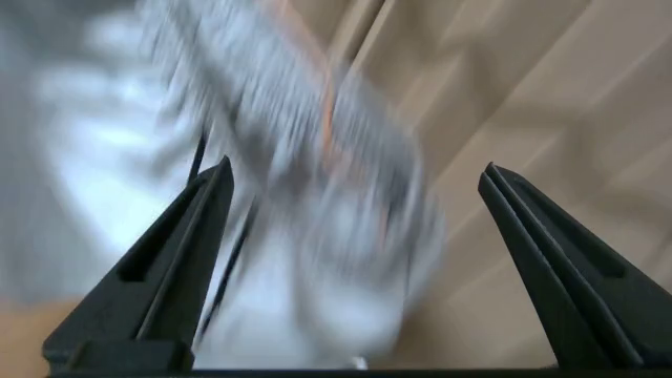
| depth at pixel (620, 245) | 49.8 cm |
| viewer distance to pixel (534, 329) | 65.1 cm |
| pixel (620, 245) → pixel (534, 329) length | 24.5 cm |
